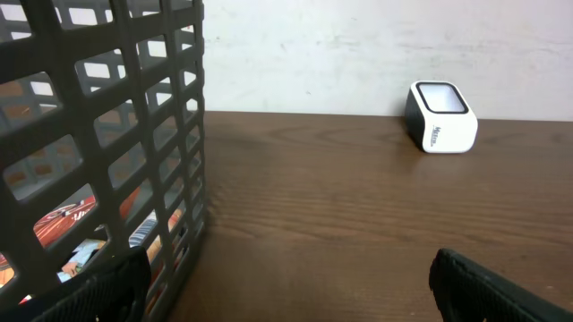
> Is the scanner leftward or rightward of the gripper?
right
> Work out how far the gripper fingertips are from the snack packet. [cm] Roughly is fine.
approx. 21 centimetres
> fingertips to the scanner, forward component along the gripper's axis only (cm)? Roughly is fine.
approx. 36 centimetres
